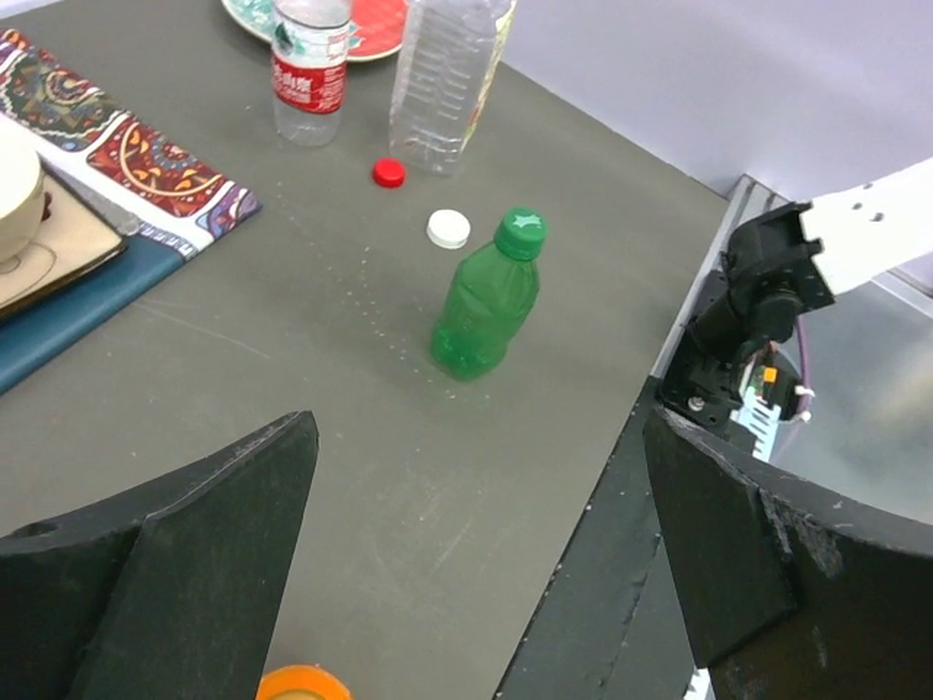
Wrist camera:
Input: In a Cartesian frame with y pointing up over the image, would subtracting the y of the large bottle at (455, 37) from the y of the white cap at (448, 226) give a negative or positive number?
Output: Negative
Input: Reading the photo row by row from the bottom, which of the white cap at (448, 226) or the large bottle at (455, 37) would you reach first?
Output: The white cap
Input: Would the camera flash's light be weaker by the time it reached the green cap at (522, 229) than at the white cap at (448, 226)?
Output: No
